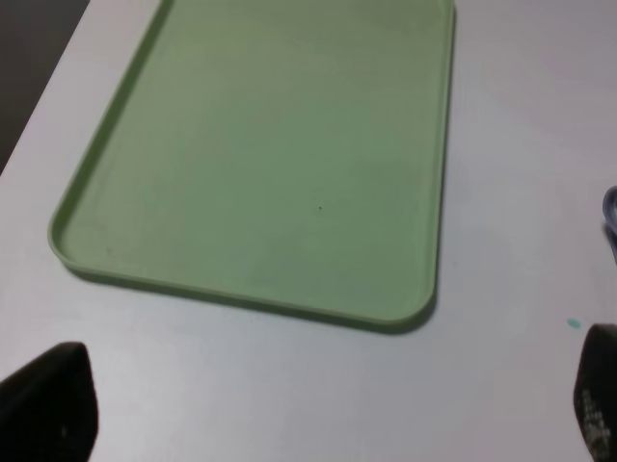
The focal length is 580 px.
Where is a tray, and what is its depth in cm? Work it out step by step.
Position in the image: (269, 144)
Endpoints: (91, 143), (443, 168)
Apparent size = sqrt((443 - 91)^2 + (168 - 143)^2) = 353 px
True size ≈ 27.4 cm
Depth = focal length * true size / apparent size = 580 * 27.4 / 353 = 45.0 cm
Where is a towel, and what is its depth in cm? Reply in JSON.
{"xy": [609, 216], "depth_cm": 43.3}
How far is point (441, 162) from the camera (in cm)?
46.2
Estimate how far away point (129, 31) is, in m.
0.542
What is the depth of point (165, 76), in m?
0.509
